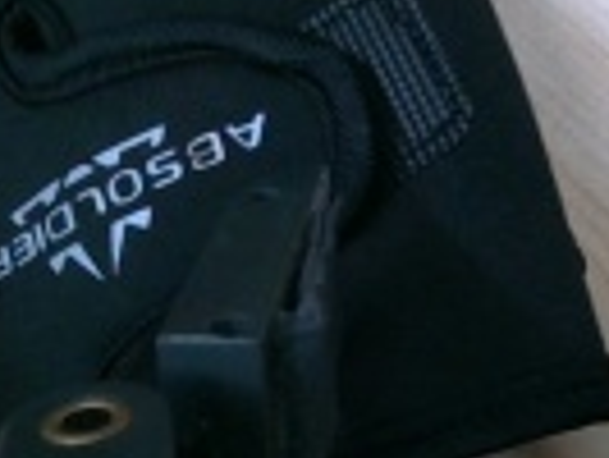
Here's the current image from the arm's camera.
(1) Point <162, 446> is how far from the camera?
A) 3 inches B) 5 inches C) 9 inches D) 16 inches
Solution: A
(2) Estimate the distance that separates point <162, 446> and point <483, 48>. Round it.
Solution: 3 inches
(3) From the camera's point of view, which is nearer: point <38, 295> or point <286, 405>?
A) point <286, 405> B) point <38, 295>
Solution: A
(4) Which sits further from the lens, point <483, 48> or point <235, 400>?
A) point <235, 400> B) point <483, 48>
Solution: B
